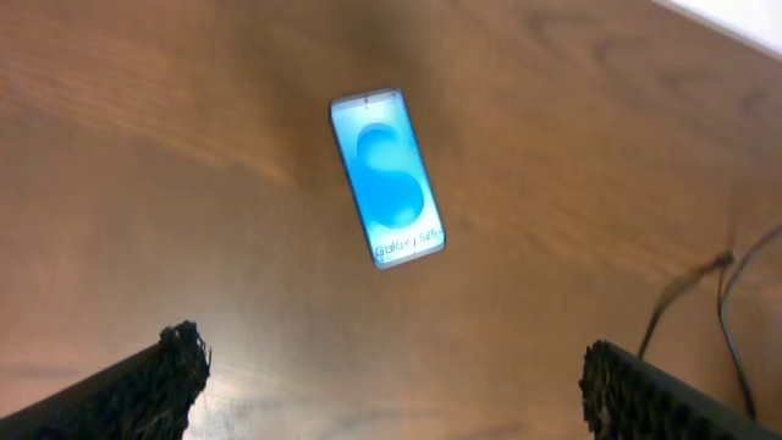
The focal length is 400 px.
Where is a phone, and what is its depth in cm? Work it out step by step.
Location: (370, 120)
Endpoints: (362, 94), (412, 258)
Apparent span = √((412 − 362)² + (258 − 94)²) = 171 px
Real span ≈ 16.3 cm
Distance from the camera = focal length × real span ÷ apparent span = 400 × 16.3 ÷ 171 = 38.1 cm
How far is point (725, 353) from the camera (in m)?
0.482
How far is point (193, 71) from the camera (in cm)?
34.5
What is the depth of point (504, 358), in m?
0.403
